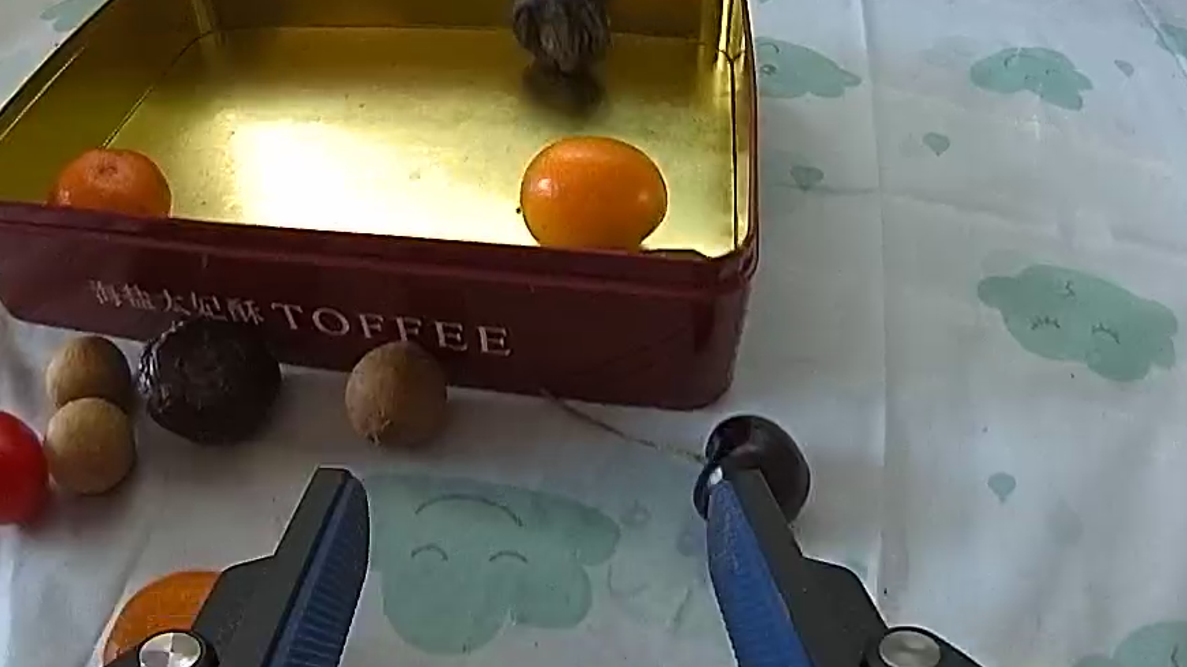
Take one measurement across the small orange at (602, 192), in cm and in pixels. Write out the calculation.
True size ≈ 4.1 cm
Opposite edges: (520, 189), (666, 196)
Size in pixels = √((666 - 520)² + (196 - 189)²) = 146 px
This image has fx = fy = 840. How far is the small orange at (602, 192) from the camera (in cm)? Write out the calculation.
Depth = focal length × true size / size in pixels = 840 × 4.1 / 146 = 23.6 cm
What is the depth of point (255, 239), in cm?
18.8
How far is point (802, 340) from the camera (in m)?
0.222
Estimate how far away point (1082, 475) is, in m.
0.184
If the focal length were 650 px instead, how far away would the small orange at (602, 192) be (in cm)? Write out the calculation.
Depth = focal length × true size / size in pixels = 650 × 4.1 / 146 = 18.3 cm
